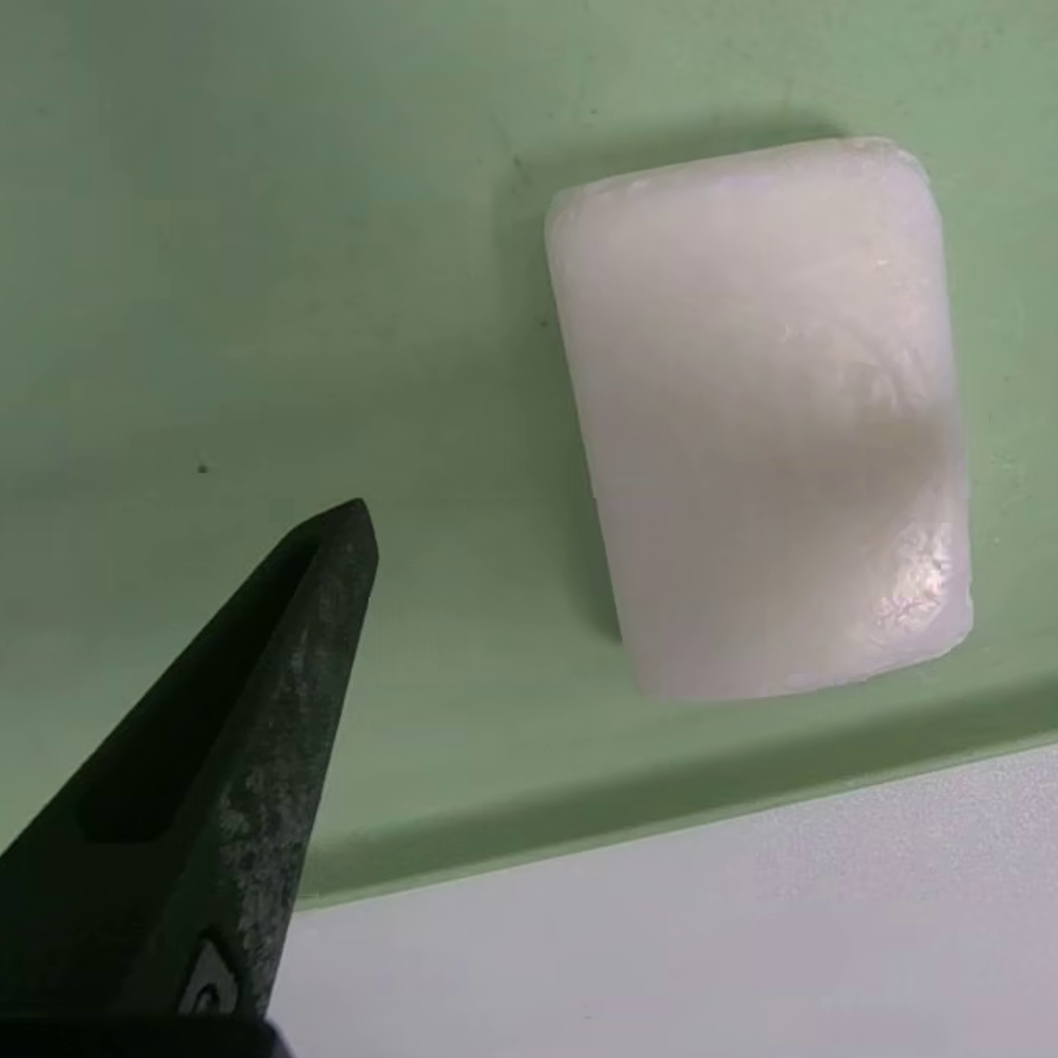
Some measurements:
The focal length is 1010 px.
> If this image were displayed normally, would the part of the green tray located at (111, 285) show up on the left or right half?
[A] right [B] left
[B] left
> Which way should a virtual pan shift the view, right or left, so that the green tray located at (111, 285) drifts toward the edge?
[A] left [B] right
[B] right
